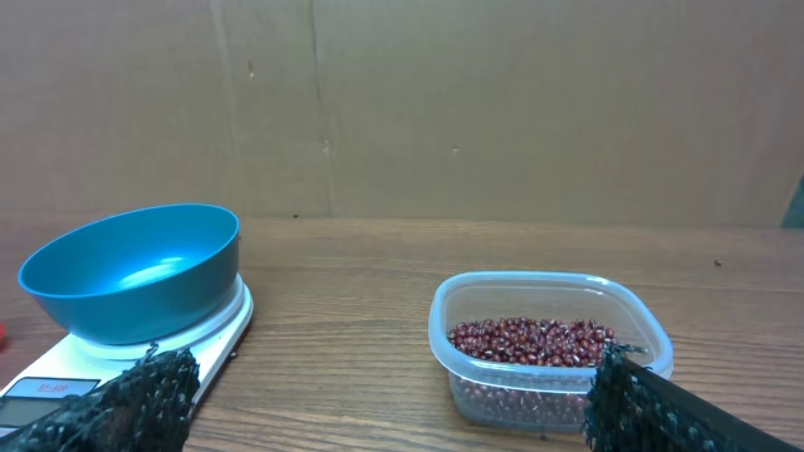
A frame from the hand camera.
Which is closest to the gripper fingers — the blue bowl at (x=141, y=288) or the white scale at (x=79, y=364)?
The blue bowl.

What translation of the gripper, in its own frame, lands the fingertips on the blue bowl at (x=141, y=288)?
Left: 0.187 m, down: 0.093 m, forward: 0.174 m.

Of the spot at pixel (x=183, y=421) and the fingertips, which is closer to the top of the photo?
The fingertips.

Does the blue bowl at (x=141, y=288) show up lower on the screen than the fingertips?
No.

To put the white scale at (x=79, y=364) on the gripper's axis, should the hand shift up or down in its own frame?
Down.

